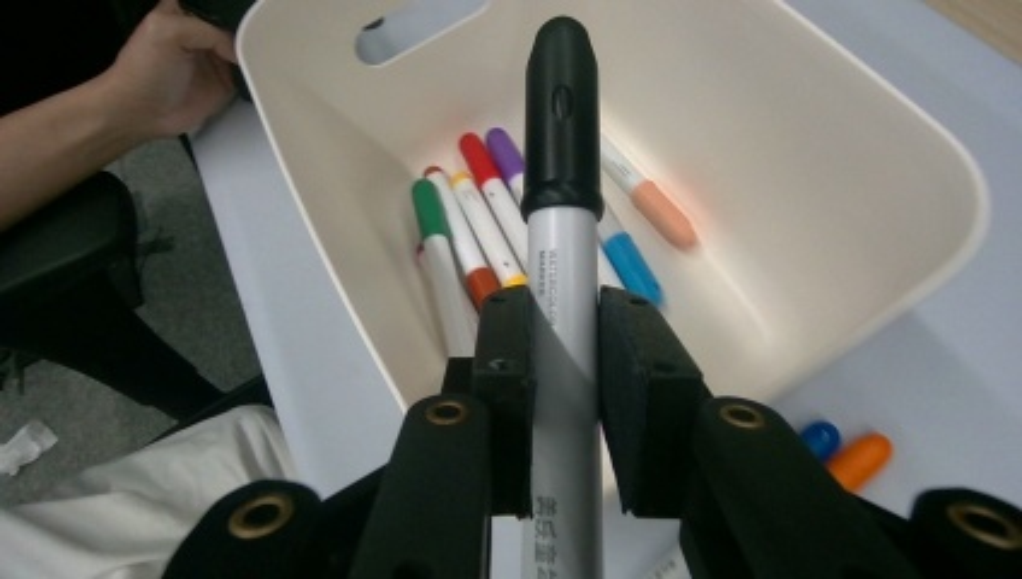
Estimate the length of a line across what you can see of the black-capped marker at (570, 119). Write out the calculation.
Physical size ≈ 1.6 cm
Edges: (526, 119), (598, 119)
Size in pixels = 598 − 526 = 72 px
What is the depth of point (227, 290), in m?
1.172
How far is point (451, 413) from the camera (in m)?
0.071
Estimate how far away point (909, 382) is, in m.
0.264
